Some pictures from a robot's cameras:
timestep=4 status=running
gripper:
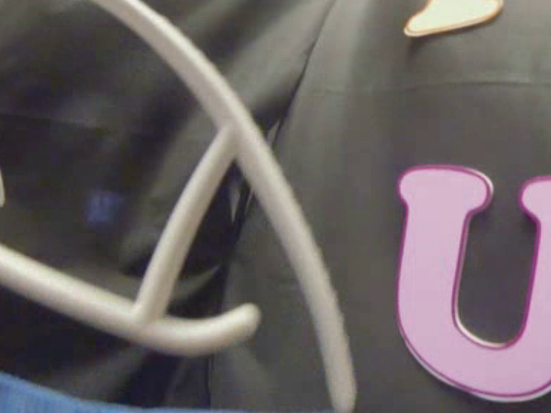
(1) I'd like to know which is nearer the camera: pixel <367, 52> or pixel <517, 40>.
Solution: Pixel <517, 40>.
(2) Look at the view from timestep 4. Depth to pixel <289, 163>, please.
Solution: ~31.7 inches.
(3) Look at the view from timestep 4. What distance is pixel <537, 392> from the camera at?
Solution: ~13.8 inches.
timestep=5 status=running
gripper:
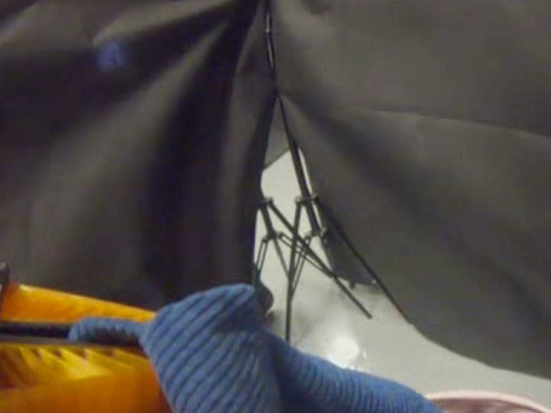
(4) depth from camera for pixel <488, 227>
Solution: ~23.9 inches.
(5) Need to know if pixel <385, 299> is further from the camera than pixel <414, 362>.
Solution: Yes.
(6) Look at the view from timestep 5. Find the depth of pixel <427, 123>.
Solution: ~24.3 inches.
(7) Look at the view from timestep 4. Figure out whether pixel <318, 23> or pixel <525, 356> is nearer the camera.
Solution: Pixel <525, 356>.
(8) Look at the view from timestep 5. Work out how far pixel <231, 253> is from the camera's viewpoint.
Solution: ~34.9 inches.
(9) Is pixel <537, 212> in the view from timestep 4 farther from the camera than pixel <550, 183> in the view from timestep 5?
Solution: No.
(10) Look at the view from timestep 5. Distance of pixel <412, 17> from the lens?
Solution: ~23.3 inches.
